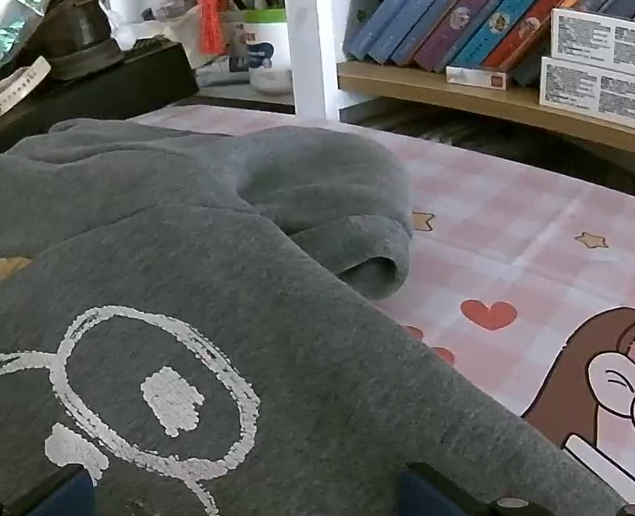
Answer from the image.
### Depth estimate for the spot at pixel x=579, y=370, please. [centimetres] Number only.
21.1

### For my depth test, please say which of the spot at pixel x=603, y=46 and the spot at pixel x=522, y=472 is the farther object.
spot at pixel x=603, y=46

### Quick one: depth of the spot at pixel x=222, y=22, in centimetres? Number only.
64.0

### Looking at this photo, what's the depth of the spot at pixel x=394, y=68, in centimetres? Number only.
55.5

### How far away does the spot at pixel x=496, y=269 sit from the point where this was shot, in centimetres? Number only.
28.1

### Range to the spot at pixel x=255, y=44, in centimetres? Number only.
62.7

